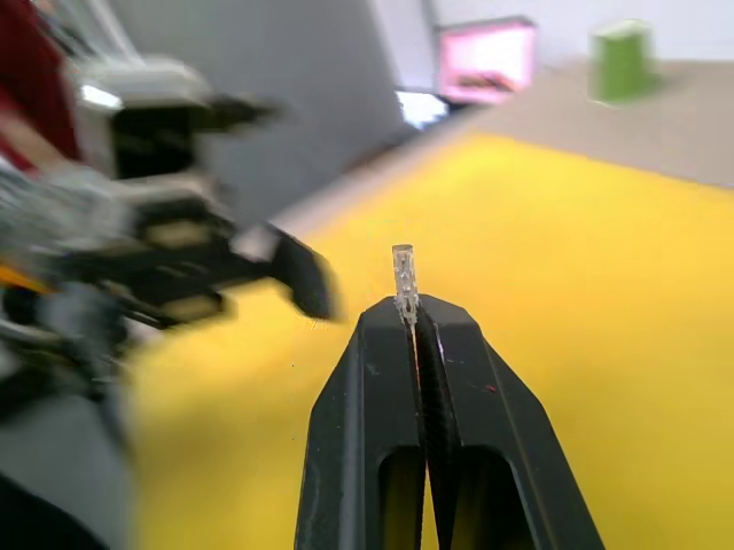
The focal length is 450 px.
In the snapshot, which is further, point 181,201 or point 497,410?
point 181,201

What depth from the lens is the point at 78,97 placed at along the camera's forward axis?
0.171 metres

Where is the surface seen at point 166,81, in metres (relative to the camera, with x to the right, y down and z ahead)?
(-0.078, -0.076, 0.177)

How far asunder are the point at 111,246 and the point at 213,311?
5.5cm

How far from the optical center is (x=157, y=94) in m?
0.175

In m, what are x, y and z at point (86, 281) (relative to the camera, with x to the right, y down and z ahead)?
(-0.115, 0.003, 0.185)

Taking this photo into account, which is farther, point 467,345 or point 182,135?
point 182,135

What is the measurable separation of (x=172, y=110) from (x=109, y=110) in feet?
0.075

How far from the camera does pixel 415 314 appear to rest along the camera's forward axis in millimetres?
90

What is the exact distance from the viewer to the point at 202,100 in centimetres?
18.8

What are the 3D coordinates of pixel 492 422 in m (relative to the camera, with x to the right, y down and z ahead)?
(0.017, 0.020, 0.061)

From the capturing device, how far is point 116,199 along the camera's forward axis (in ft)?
0.608

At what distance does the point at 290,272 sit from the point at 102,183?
89 millimetres

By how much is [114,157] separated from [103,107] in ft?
0.075

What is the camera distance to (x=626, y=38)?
54.0 centimetres

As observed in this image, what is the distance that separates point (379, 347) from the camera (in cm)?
7.1

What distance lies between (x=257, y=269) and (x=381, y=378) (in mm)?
164

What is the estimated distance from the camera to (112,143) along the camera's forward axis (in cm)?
18.0

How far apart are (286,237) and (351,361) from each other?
0.139 metres

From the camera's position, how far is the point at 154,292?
201 mm

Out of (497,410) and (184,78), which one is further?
(184,78)
